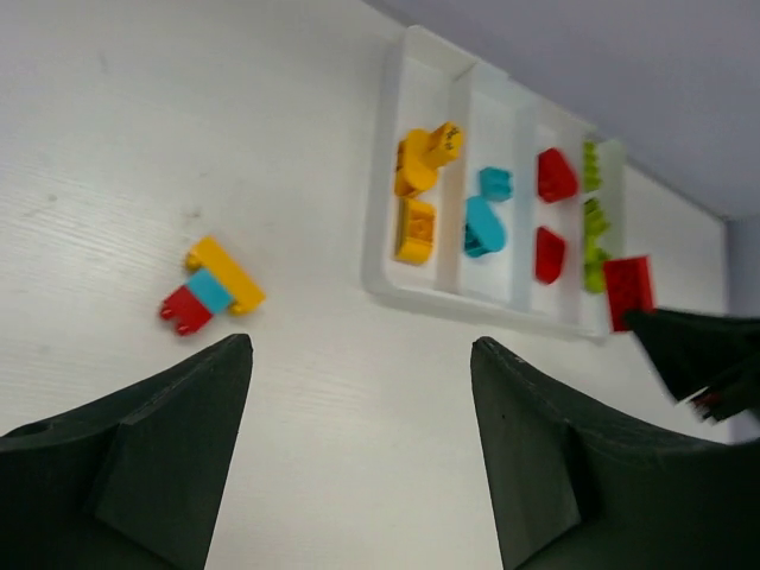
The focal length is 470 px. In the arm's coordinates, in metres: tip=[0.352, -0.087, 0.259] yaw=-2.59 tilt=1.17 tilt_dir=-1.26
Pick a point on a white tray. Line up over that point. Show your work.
White tray: at (436, 83)
Going straight down, the gripper lands at: (213, 375)
Gap right in the image ≈ 0.206 m
Gap up in the image ≈ 0.321 m
Image right, in the arm's axes = (cos(yaw), sin(yaw)) = (cos(-2.59), sin(-2.59)) = (-0.852, -0.524)
Image up, in the arm's axes = (-sin(yaw), cos(yaw)) = (0.524, -0.852)
Move = gap right × image right + gap up × image up = 0.206 × (-0.852, -0.524) + 0.321 × (0.524, -0.852) = (-0.007, -0.381) m
Goal = tip + move = (0.352, -0.087) + (-0.007, -0.381) = (0.345, -0.468) m
Length of the move = √((-0.007)² + (-0.381)²) = 0.381 m
Lined up before moving (within 0.02 m)? 0.381 ≥ 0.02, so no
